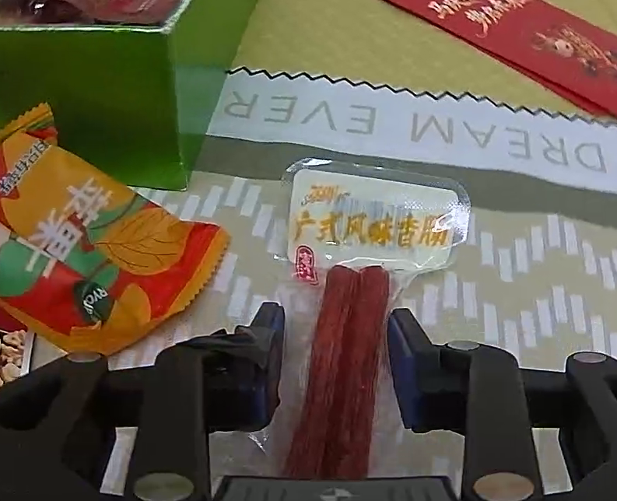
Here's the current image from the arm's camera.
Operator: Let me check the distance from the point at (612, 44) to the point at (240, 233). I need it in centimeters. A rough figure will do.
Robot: 27
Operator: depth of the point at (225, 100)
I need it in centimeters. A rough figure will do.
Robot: 26
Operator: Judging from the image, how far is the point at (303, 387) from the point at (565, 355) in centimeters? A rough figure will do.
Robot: 9
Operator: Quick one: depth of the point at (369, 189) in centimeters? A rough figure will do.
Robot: 17
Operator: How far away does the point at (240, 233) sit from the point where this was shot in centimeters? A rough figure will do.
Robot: 21
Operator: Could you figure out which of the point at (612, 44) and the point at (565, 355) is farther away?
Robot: point at (612, 44)
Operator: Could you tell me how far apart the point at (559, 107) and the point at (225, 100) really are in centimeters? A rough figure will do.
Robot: 17
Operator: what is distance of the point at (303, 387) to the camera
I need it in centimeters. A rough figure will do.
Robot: 15
